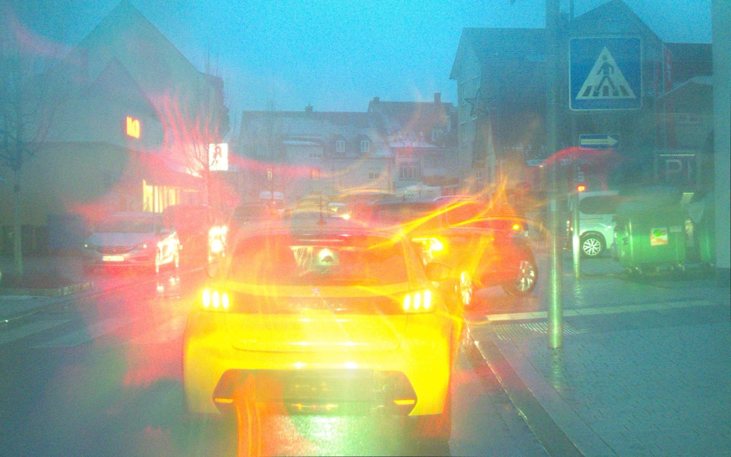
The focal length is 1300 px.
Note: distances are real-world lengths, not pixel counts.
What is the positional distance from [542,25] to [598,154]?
12.6 meters

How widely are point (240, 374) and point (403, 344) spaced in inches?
38.4

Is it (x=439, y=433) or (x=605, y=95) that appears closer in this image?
(x=439, y=433)

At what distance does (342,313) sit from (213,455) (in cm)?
112

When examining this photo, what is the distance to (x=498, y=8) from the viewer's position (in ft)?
44.0

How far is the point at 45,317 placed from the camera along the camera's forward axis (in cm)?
1972

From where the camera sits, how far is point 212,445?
7.72 metres

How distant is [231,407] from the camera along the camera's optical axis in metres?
7.63

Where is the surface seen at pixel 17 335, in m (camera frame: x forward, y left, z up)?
(16.41, 4.35, -1.40)

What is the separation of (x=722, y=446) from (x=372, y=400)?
7.51 feet

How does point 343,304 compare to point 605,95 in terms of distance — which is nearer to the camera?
point 343,304

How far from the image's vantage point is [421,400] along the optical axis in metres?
7.68

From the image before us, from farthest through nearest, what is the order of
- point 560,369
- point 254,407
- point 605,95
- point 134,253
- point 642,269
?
point 134,253 → point 642,269 → point 605,95 → point 560,369 → point 254,407

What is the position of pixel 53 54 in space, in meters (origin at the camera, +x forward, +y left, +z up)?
(24.50, 5.82, 3.17)

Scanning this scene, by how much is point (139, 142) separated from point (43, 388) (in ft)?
114

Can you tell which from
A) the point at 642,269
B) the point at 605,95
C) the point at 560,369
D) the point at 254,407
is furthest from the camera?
the point at 642,269

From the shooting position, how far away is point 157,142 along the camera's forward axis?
1901 inches

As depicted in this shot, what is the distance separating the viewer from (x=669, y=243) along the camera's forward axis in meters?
24.2

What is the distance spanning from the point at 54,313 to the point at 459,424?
1328 cm

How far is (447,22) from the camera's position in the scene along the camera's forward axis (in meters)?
13.4

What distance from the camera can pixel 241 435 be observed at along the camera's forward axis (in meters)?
7.63

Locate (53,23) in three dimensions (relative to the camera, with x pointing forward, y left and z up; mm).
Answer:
(24046, 5709, 3661)

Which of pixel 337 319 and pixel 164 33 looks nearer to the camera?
pixel 337 319
